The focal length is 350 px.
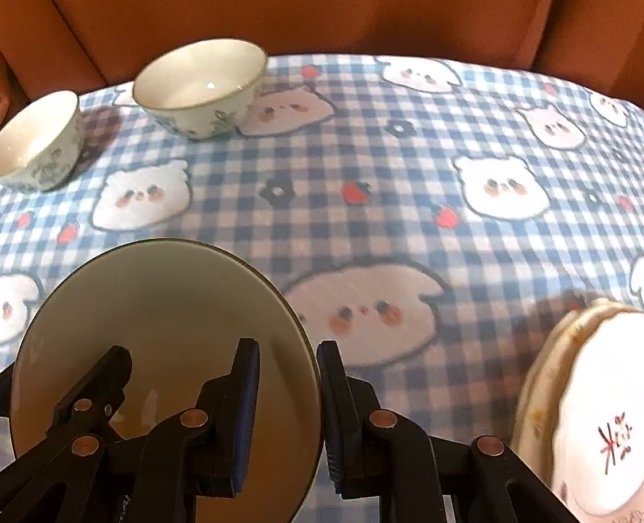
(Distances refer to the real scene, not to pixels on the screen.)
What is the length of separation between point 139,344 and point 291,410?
0.077 meters

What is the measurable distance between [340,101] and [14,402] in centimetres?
37.1

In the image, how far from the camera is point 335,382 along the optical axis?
0.307 feet

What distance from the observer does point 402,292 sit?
0.807 feet

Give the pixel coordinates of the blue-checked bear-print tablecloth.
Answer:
(403, 191)

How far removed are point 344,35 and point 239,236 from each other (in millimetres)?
293

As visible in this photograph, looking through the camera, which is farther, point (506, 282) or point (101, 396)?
point (506, 282)

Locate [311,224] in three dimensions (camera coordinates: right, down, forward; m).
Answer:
(-0.008, -0.029, 0.272)

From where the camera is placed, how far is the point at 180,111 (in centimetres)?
24.0

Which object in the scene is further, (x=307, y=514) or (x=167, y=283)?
(x=307, y=514)

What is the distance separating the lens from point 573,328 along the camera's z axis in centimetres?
18.8

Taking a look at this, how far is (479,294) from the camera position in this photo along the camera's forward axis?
0.245m

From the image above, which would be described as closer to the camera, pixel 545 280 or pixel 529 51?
pixel 545 280

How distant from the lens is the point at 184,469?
0.190ft

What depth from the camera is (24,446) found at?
0.086m

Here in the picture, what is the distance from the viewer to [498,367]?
0.219 metres

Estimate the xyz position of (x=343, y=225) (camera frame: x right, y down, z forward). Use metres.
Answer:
(0.017, -0.027, 0.271)

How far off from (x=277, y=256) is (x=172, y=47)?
320 mm

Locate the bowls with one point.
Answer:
(200,96)
